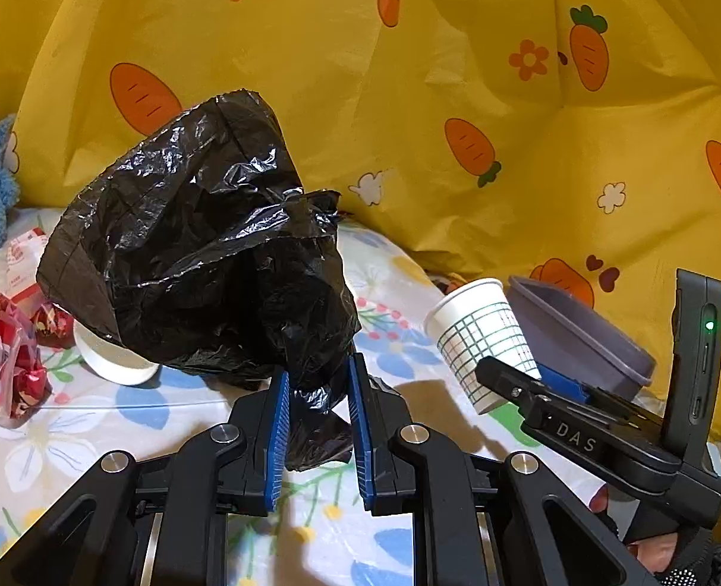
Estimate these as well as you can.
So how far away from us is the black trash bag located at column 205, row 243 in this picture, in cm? approx. 8.5 centimetres
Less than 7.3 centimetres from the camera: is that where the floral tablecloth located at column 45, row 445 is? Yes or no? no
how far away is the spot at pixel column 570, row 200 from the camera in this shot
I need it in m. approx. 0.621 metres
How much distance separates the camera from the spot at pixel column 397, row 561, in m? approx. 0.174 metres
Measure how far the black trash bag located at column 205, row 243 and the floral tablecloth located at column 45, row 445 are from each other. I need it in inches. approx. 7.7 inches
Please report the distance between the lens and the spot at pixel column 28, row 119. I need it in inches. approx. 9.6 inches
